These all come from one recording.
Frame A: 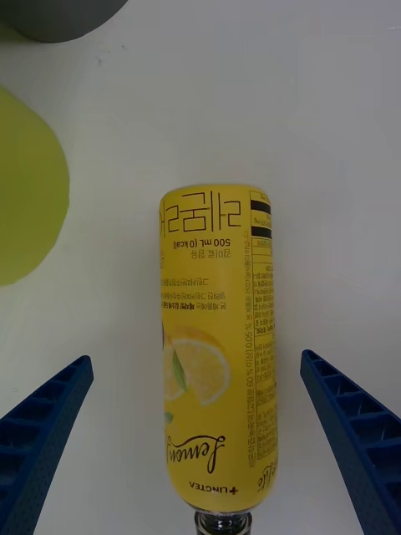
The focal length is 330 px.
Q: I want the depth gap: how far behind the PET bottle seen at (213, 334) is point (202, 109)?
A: 7.0 cm
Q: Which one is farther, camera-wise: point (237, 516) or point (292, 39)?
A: Point (292, 39)
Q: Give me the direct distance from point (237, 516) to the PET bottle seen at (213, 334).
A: 10.6 cm
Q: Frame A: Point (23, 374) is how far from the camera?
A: 26.2 cm
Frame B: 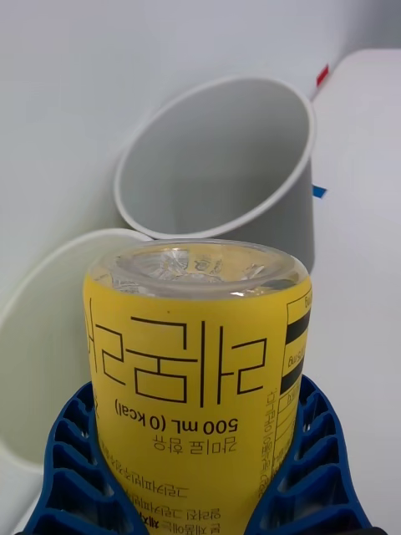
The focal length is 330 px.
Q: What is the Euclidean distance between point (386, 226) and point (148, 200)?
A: 33.2 cm
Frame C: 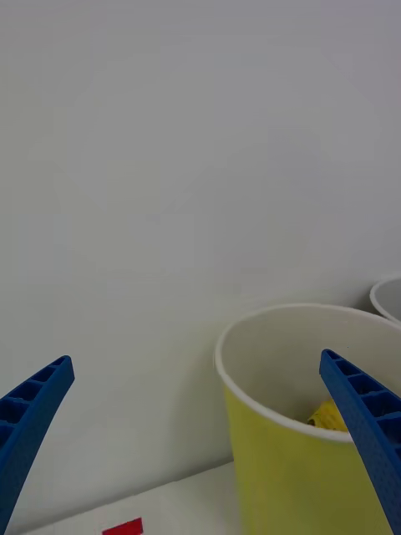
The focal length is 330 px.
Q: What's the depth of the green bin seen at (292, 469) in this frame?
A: 25.7 cm
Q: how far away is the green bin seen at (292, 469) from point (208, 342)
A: 17.0 cm
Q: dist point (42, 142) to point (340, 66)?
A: 31.8 cm
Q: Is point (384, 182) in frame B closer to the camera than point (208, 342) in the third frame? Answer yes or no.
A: No
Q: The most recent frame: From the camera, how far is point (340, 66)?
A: 35.4 cm
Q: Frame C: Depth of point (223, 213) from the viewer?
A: 35.7 cm
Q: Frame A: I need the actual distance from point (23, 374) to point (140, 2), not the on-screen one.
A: 30.0 cm
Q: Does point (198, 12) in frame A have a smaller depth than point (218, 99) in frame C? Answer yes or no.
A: Yes
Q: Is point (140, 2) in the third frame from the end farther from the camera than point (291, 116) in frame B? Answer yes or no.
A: No
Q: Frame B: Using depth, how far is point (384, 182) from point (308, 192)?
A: 25.6 cm
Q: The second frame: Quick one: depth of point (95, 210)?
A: 37.4 cm
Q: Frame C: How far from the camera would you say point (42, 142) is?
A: 28.4 cm
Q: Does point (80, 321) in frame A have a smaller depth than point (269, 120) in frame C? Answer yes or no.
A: Yes
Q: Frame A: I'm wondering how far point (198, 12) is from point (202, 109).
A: 7.1 cm
